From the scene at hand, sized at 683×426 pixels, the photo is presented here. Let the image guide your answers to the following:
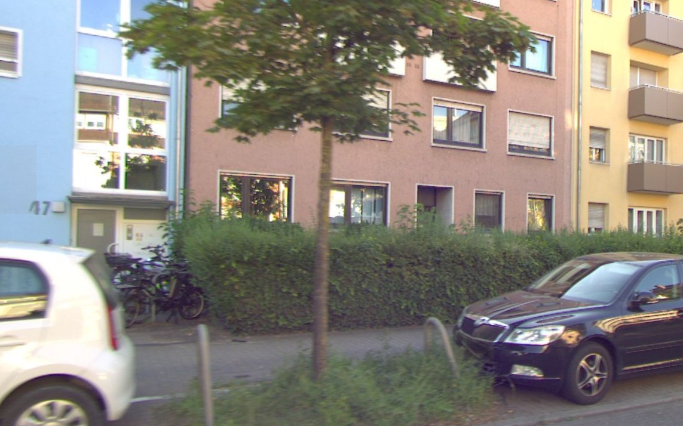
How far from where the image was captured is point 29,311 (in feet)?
13.7

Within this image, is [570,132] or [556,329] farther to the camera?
[570,132]

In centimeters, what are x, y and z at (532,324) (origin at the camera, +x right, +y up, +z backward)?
(188, -106, -559)

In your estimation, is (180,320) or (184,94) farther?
(184,94)

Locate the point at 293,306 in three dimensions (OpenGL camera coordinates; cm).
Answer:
(-71, -140, -926)

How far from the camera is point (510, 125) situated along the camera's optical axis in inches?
788

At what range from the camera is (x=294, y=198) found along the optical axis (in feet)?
55.8

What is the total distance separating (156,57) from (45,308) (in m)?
2.18

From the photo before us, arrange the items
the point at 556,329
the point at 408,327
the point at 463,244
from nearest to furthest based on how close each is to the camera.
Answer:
the point at 556,329 → the point at 408,327 → the point at 463,244

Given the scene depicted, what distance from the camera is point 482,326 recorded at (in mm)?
5960

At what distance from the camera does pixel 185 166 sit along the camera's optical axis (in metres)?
15.9

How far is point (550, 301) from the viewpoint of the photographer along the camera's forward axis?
620 centimetres

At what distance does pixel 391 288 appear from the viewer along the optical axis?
9858 millimetres

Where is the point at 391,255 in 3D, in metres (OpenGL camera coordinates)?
(0.85, -0.69, -9.82)

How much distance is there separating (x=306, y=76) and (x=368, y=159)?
12.4 metres

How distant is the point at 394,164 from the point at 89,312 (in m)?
14.4

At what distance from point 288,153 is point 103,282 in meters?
12.4

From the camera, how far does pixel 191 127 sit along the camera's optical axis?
1604cm

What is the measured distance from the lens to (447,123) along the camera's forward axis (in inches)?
751

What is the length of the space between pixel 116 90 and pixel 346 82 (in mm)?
11859

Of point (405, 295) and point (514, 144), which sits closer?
point (405, 295)

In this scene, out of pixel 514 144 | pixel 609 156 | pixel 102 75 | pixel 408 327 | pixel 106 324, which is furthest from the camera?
pixel 609 156

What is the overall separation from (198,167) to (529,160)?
36.2ft
